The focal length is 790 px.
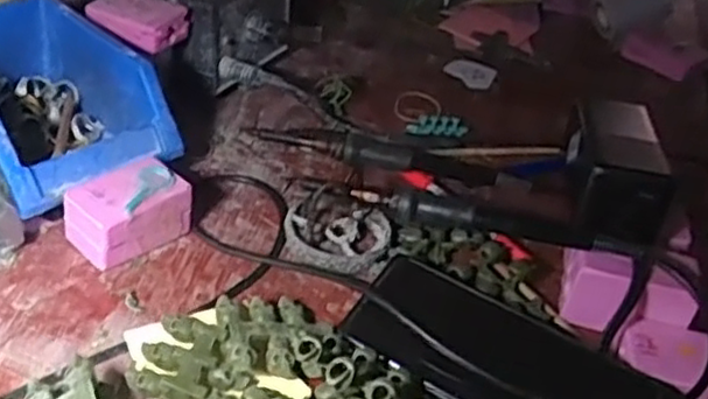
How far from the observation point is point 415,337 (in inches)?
17.40

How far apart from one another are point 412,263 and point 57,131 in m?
0.268

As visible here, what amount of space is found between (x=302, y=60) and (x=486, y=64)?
0.181m

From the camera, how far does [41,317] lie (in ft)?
1.421

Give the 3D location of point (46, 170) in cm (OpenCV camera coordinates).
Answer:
(-19.0, -1.8, 47.2)

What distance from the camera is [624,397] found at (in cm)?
42.7

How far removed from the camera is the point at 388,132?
2.098 feet

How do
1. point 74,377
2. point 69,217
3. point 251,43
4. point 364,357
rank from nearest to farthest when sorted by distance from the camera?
point 74,377
point 364,357
point 69,217
point 251,43

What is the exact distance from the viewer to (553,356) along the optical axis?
44.4 cm

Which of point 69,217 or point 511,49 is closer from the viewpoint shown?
point 69,217

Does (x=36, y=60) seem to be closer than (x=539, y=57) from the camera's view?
Yes

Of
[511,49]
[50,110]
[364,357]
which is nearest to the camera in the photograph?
[364,357]

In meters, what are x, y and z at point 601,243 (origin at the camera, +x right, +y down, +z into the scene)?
(0.144, 0.025, 0.485)

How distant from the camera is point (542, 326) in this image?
0.473 m

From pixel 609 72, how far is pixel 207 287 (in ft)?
1.645

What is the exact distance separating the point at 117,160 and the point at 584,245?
29.5cm

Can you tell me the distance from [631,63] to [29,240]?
1.985 ft

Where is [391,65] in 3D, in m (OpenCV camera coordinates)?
(0.034, -0.127, 0.755)

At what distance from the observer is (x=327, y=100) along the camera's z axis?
67.0 cm

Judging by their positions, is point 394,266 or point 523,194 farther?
point 523,194

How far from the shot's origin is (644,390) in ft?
1.422

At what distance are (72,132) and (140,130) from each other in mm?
72

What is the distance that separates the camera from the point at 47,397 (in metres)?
0.361
